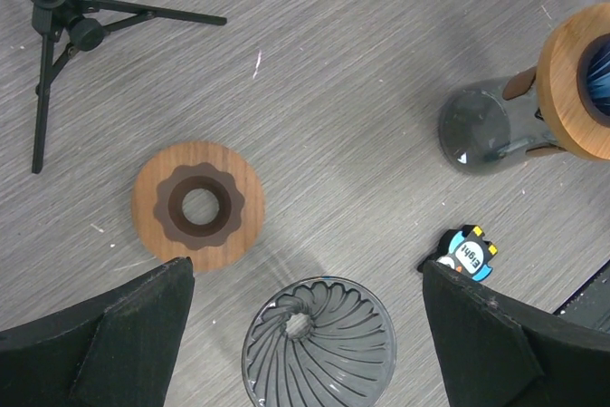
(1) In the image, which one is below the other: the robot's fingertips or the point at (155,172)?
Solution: The robot's fingertips.
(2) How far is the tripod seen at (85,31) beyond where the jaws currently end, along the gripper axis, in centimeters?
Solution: About 16.7 cm.
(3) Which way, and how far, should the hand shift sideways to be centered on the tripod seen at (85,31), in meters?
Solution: Left by 0.142 m.
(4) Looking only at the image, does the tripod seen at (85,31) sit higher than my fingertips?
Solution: Yes.
